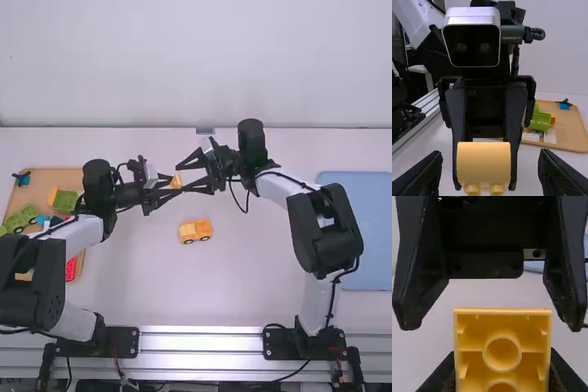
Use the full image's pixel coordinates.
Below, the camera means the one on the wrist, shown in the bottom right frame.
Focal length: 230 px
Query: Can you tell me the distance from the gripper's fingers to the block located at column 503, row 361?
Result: 1.6 cm
